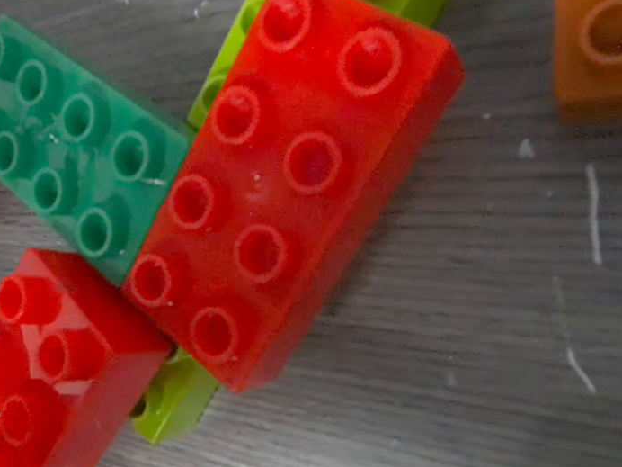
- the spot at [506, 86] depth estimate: 13 centimeters.
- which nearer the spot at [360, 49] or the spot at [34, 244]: The spot at [360, 49].
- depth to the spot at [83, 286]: 12 centimeters.
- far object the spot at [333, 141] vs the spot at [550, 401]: The spot at [550, 401].
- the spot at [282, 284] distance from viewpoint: 11 centimeters.
